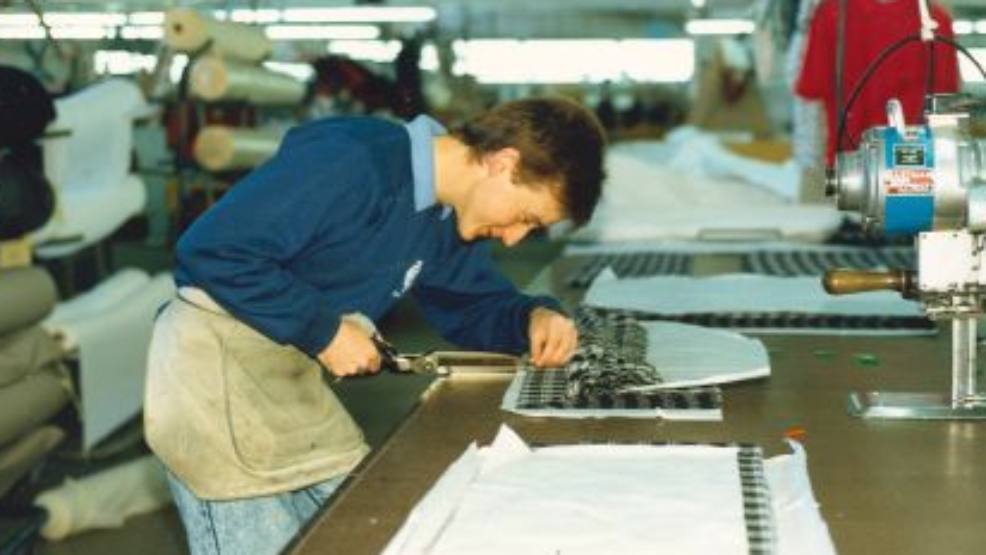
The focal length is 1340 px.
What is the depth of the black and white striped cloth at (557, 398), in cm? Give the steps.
Opposite edges: (506, 393), (721, 390)
True span ≈ 28.8 cm
Span in pixels = √((721 − 506)² + (393 − 390)²) = 215 px
Distance from the camera = focal length × true span ÷ span in pixels = 1340 × 28.8 ÷ 215 = 179.5 cm
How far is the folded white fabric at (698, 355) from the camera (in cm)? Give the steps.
Opposite edges: (645, 357), (767, 351)
True span ≈ 19.1 cm
Span in pixels = √((767 − 645)² + (357 − 351)²) = 122 px
Distance from the camera = focal length × true span ÷ span in pixels = 1340 × 19.1 ÷ 122 = 209.8 cm
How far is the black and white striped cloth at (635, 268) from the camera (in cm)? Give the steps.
Opposite edges: (566, 276), (690, 259)
True span ≈ 34.8 cm
Span in pixels = √((690 − 566)² + (276 − 259)²) = 125 px
Distance from the camera = focal length × true span ÷ span in pixels = 1340 × 34.8 ÷ 125 = 373.1 cm
